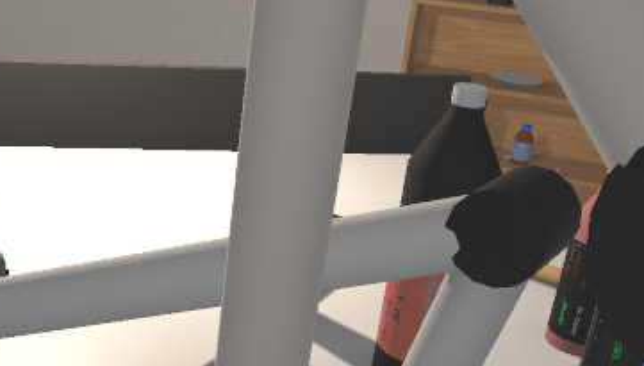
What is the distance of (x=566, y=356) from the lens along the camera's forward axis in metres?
1.08

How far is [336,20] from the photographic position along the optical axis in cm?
38.8

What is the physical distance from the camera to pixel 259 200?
0.42m

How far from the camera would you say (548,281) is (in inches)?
49.24

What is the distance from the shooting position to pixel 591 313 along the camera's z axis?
41.94 inches

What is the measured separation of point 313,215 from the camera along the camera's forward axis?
1.380 feet

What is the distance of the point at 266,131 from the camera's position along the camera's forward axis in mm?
405

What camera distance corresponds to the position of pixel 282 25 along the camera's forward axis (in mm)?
388
